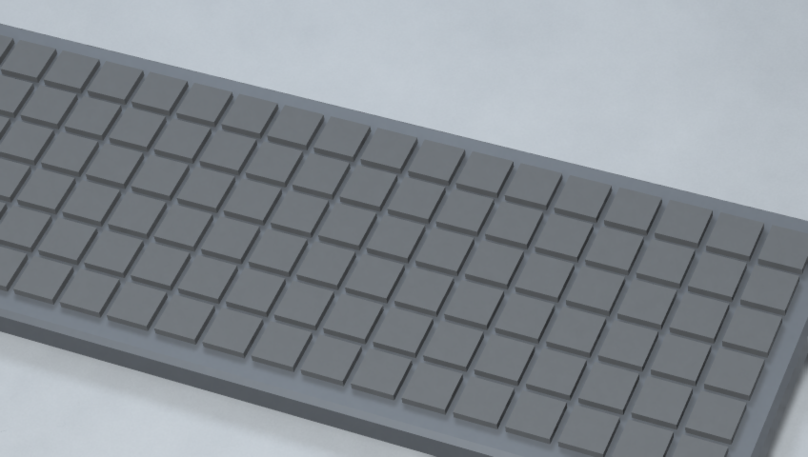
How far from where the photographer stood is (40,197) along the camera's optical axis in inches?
39.73

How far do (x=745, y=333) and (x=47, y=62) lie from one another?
0.297 m

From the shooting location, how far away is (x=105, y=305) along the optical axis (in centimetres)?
97.4

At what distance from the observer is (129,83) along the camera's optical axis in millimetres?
1042

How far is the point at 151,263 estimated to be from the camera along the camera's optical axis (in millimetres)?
983

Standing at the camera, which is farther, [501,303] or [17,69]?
[17,69]

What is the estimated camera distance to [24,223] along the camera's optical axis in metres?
1.002

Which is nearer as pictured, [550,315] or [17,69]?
[550,315]

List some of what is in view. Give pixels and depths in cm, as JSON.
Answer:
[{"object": "keyboard", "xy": [385, 268], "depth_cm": 97.0}]

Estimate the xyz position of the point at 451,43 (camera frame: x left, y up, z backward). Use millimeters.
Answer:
(-18, 72, -1060)

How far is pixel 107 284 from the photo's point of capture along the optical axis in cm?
97.9

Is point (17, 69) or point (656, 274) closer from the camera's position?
point (656, 274)

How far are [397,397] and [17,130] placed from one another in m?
0.196

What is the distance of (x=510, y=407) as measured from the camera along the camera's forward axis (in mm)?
929

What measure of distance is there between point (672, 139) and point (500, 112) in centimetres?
6.6

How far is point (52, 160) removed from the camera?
1020 millimetres

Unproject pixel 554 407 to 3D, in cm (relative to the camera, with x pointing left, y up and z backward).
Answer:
(-5.0, -6.0, -92.3)

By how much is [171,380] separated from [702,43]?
245mm
